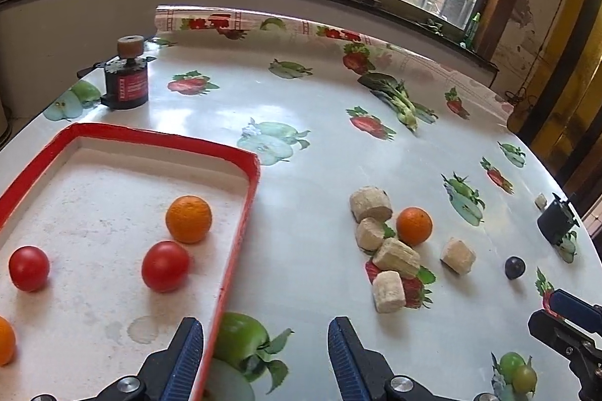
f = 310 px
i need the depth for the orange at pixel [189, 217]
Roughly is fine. approx. 21 centimeters
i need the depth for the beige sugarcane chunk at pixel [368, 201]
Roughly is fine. approx. 26 centimeters
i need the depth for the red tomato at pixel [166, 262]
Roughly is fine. approx. 19 centimeters
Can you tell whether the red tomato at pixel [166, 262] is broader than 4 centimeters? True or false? false
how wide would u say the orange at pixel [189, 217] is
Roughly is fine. approx. 3 centimeters
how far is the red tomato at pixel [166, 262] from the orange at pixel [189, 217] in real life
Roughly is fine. approx. 4 centimeters
